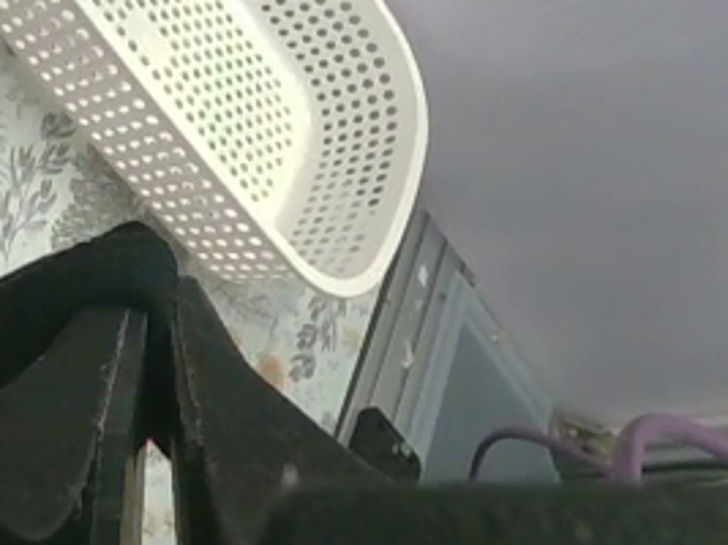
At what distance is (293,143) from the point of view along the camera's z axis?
0.748 metres

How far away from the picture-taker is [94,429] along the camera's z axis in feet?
0.295

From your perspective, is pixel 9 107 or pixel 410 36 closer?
pixel 9 107

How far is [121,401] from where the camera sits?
0.104 meters

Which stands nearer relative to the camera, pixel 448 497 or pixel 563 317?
pixel 448 497

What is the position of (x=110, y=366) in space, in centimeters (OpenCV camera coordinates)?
(-2.5, 1.0, 10.6)

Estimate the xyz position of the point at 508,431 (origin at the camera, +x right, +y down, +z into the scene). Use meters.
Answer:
(0.108, 0.121, 0.878)

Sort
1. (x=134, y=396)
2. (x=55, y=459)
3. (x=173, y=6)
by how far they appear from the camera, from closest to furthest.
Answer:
(x=55, y=459) → (x=134, y=396) → (x=173, y=6)

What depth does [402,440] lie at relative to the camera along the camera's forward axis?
78.6cm

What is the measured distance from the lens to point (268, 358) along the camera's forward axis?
68.6 centimetres

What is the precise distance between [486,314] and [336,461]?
0.858 metres

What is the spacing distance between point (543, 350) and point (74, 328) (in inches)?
34.27

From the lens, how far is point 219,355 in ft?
0.362

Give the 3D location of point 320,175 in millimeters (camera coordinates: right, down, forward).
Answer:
(-31, -67, 740)

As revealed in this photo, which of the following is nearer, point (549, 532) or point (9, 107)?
point (549, 532)

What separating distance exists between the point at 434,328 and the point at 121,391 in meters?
0.763

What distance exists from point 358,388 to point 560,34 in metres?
0.276

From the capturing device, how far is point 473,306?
3.030ft

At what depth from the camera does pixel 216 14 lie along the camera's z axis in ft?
2.323

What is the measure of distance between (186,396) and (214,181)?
457mm

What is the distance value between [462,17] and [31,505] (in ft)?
2.313

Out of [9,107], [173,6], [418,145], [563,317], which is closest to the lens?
[9,107]

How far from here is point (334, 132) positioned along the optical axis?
755 millimetres
